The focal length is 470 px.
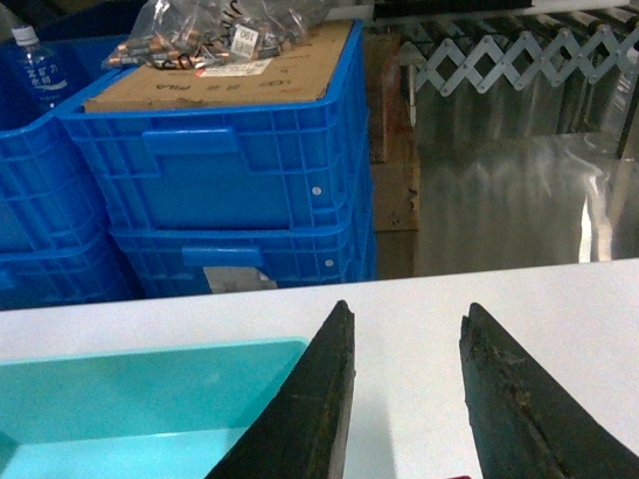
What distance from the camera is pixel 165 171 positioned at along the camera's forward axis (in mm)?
558

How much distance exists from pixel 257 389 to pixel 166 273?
32.4cm

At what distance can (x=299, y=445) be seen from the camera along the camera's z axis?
0.209 feet

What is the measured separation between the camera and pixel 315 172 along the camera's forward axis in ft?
1.751

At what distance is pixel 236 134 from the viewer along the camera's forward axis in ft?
1.682

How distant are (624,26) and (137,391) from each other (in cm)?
153.9

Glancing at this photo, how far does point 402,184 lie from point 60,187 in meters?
0.661

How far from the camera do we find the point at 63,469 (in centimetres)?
40.7

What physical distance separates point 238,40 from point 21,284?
1.452 ft

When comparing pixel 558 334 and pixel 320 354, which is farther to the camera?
pixel 558 334

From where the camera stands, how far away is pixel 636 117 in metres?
1.149

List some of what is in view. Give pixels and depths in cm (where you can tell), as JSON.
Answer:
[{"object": "white tabletop", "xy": [619, 323], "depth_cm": 46.3}, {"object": "blue box", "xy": [118, 375]}]

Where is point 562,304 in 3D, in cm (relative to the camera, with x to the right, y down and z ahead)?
(26.3, 7.1, 49.2)

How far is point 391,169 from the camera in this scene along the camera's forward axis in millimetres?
996

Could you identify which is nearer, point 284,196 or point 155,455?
point 155,455

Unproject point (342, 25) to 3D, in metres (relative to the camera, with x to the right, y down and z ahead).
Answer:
(0.039, -0.362, 0.788)

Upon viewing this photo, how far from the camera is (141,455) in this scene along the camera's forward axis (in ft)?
1.330

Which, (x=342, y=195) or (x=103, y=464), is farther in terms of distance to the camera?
(x=342, y=195)
